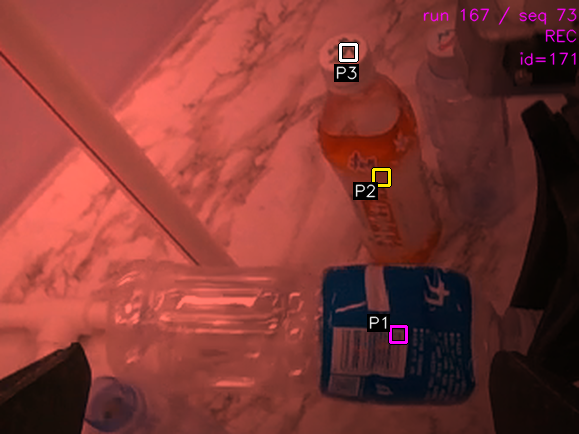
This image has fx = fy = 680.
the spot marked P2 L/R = right
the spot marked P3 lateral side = right
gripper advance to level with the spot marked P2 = 9.9 inches
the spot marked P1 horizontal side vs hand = right
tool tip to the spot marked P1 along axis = 3.7 inches
